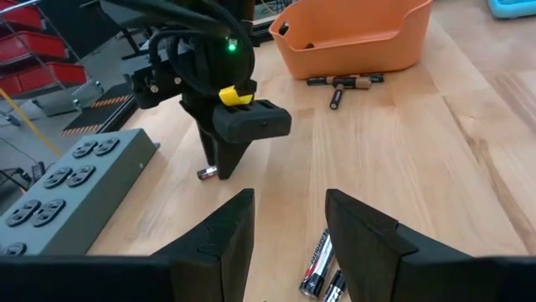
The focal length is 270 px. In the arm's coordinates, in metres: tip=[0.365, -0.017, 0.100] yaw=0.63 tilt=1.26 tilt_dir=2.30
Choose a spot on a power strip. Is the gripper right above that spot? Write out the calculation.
Power strip: pixel (54, 221)
Going straight down, the gripper lands: below the picture
Error right in the picture ~ -0.262 m
Error up in the picture ~ 0.097 m
Picture right, in the arm's axes = (cos(yaw), sin(yaw)) = (cos(0.63), sin(0.63)) = (0.808, 0.589)
Picture up, in the arm's axes = (-sin(yaw), cos(yaw)) = (-0.589, 0.808)
Move = error right * picture right + error up * picture up = -0.262 * (0.808, 0.589) + 0.097 * (-0.589, 0.808) = (-0.269, -0.076) m
Target = tip + move = (0.365, -0.017) + (-0.269, -0.076) = (0.096, -0.093) m
Length of the move = sqrt((-0.269)**2 + (-0.076)**2) = 0.280 m
Lined up (within 0.02 m)? 0.280 >= 0.02, so no
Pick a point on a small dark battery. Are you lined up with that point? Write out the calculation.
Small dark battery: pixel (209, 172)
Going straight down, the gripper lands: below the picture
Error right in the picture ~ -0.115 m
Error up in the picture ~ 0.159 m
Picture right, in the arm's axes = (cos(yaw), sin(yaw)) = (cos(0.63), sin(0.63)) = (0.808, 0.589)
Picture up, in the arm's axes = (-sin(yaw), cos(yaw)) = (-0.589, 0.808)
Move = error right * picture right + error up * picture up = -0.115 * (0.808, 0.589) + 0.159 * (-0.589, 0.808) = (-0.187, 0.061) m
Target = tip + move = (0.365, -0.017) + (-0.187, 0.061) = (0.178, 0.044) m
Length of the move = sqrt((-0.187)**2 + 0.061**2) = 0.197 m
Lined up (within 0.02 m)? 0.197 >= 0.02, so no
